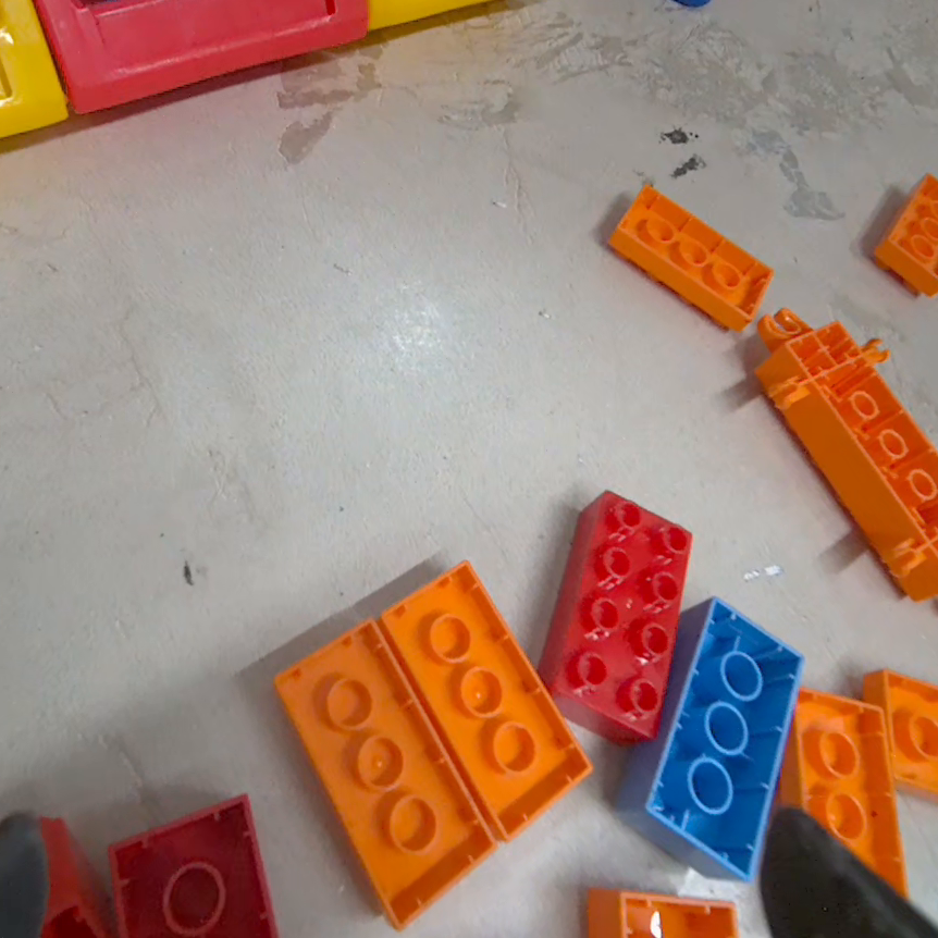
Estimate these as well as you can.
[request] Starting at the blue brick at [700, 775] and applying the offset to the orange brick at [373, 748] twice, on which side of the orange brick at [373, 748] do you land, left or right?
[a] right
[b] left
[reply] [b]
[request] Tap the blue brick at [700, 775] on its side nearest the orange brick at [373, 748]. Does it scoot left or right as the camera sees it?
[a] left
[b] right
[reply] [b]
